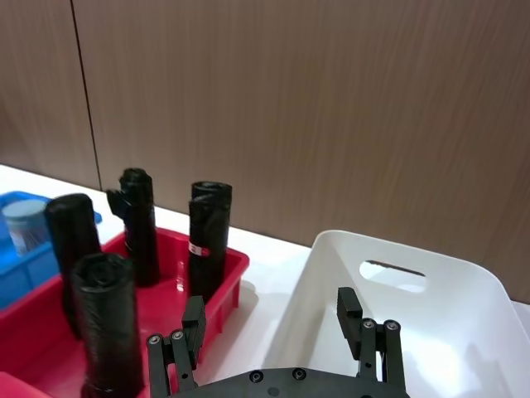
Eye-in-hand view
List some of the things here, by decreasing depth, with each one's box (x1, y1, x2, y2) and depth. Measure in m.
1. clear plastic container: [2, 199, 49, 255], 0.431 m
2. black plastic bag roll: [107, 168, 160, 287], 0.385 m
3. blue plastic bin: [0, 192, 59, 309], 0.367 m
4. white plastic bin: [263, 231, 530, 398], 0.364 m
5. black plastic bag roll: [189, 182, 232, 302], 0.353 m
6. red plastic bin: [0, 229, 249, 398], 0.334 m
7. black plastic bag roll: [44, 194, 101, 339], 0.299 m
8. black plastic bag roll: [72, 253, 143, 398], 0.218 m

